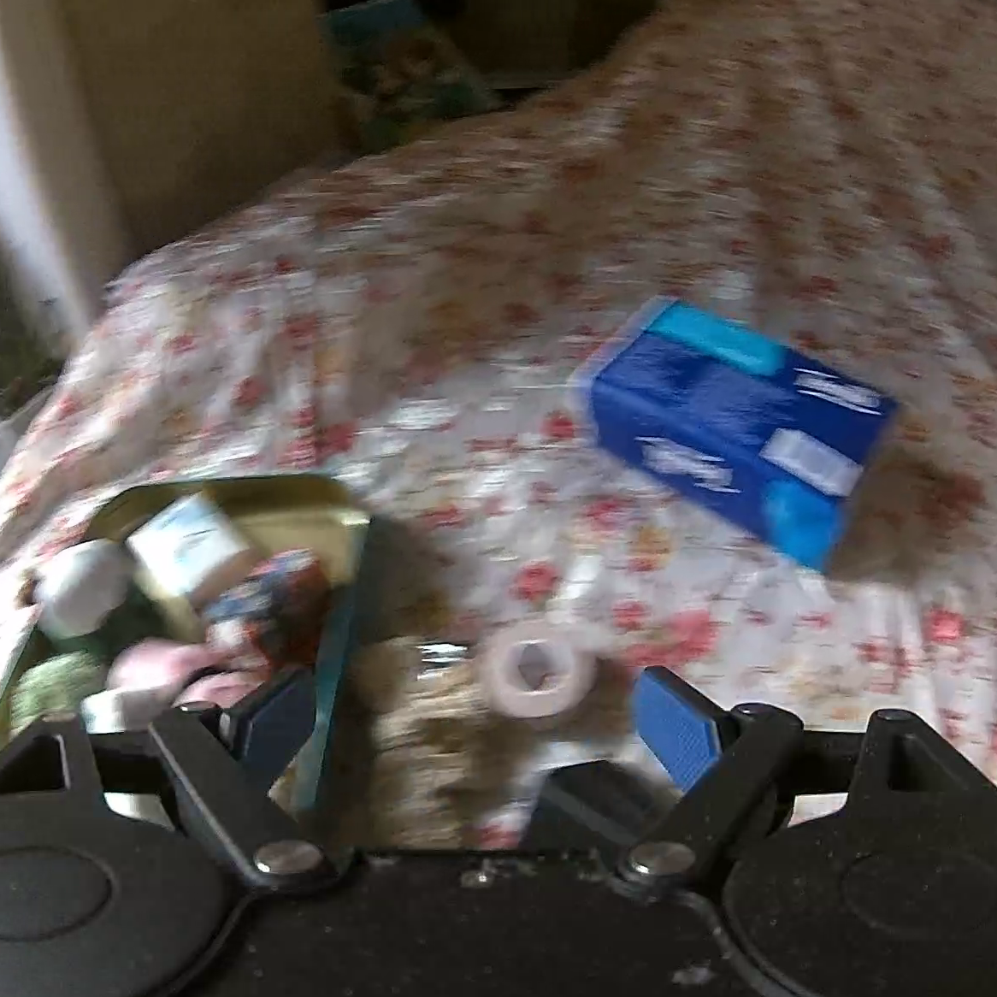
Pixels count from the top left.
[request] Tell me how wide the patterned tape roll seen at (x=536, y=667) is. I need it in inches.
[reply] 2.1 inches
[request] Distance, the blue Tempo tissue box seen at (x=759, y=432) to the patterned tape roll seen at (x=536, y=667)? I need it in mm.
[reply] 155 millimeters
